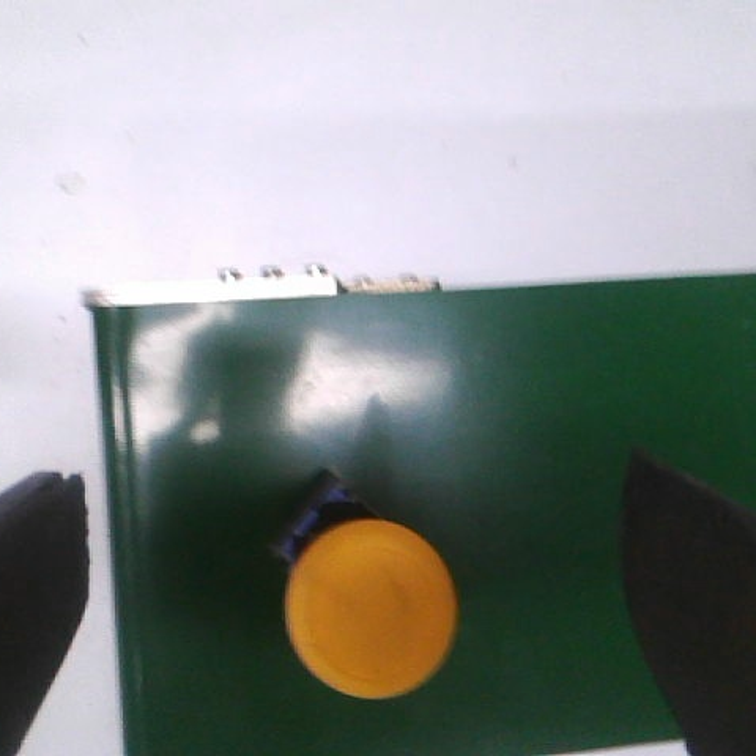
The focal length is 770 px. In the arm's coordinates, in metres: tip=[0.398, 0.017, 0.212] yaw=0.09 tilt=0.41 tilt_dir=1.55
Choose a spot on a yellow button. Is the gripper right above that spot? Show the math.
Yellow button: at (370, 597)
Spot straight below the gripper: (322, 469)
Offset right in the picture ≈ 0.008 m
Offset up in the picture ≈ -0.018 m
Picture right, in the arm's axes = (cos(yaw), sin(yaw)) = (cos(0.09), sin(0.09)) = (0.996, 0.090)
Picture up, in the arm's axes = (-sin(yaw), cos(yaw)) = (-0.090, 0.996)
Move = offset right × picture right + offset up × picture up = 0.008 × (0.996, 0.090) + (-0.018) × (-0.090, 0.996) = (0.010, -0.017) m
Goal = tip + move = (0.398, 0.017) + (0.010, -0.017) = (0.408, 0.000) m
Distance to move = √(0.010² + (-0.017)²) = 0.01972 m
Lined up (within 0.02 m)? 0.01972 < 0.02, so yes
